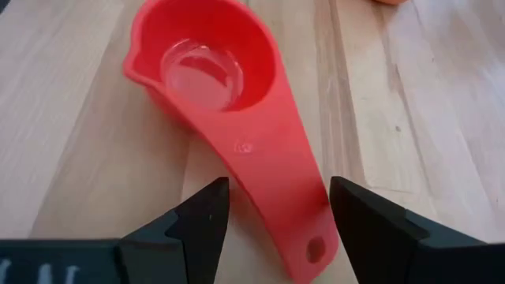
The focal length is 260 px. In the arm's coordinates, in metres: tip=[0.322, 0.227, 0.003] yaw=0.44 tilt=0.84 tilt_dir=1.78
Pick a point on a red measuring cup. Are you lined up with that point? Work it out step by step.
Red measuring cup: pixel (207, 64)
Spot straight below the gripper: (278, 186)
Gap right in the picture: about -0.035 m
Gap up in the picture: about 0.056 m
Picture right, in the arm's axes = (cos(yaw), sin(yaw)) = (cos(0.44), sin(0.44)) = (0.905, 0.426)
Picture up, in the arm's axes = (-sin(yaw), cos(yaw)) = (-0.426, 0.905)
Move = gap right * picture right + gap up * picture up = -0.035 * (0.905, 0.426) + 0.056 * (-0.426, 0.905) = (-0.056, 0.036) m
Goal = tip + move = (0.322, 0.227) + (-0.056, 0.036) = (0.266, 0.263) m
Distance to move = sqrt((-0.056)^2 + 0.036^2) = 0.067 m
Lined up (within 0.02 m)? 0.067 >= 0.02, so no
